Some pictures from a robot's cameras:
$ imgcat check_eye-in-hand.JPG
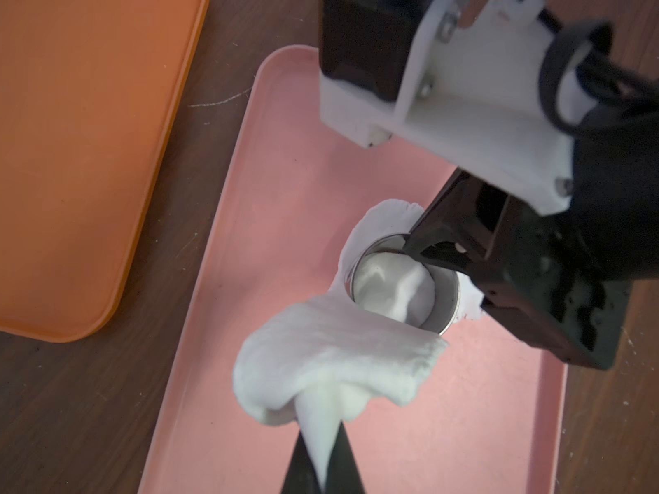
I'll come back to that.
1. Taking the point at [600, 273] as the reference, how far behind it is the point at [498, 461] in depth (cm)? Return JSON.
{"value_cm": 9.8}
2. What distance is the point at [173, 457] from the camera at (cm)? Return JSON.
{"value_cm": 18.2}
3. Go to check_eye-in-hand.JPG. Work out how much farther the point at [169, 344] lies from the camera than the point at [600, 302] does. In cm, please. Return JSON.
{"value_cm": 9.1}
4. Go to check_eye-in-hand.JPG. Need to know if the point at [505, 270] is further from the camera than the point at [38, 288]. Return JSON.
{"value": false}
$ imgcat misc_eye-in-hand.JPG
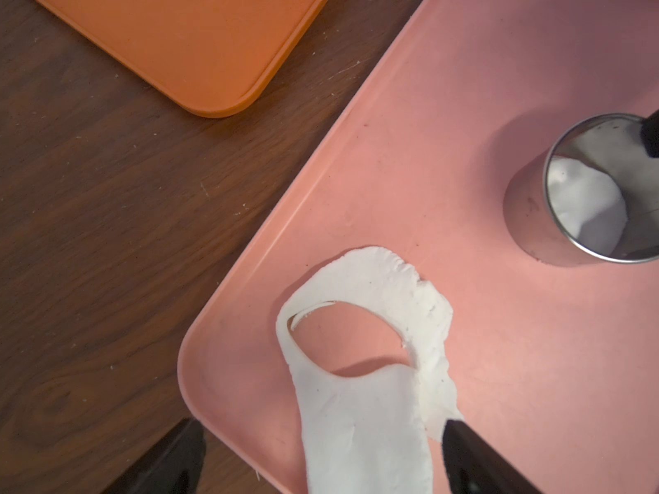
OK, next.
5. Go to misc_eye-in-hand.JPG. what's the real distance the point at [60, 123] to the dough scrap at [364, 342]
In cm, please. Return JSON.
{"value_cm": 23.8}
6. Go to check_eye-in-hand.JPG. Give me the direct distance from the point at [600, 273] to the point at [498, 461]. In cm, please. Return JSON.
{"value_cm": 16.8}
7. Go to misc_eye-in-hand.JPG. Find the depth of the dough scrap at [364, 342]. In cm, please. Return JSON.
{"value_cm": 16.4}
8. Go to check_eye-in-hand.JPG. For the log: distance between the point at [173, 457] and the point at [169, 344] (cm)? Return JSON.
{"value_cm": 7.1}
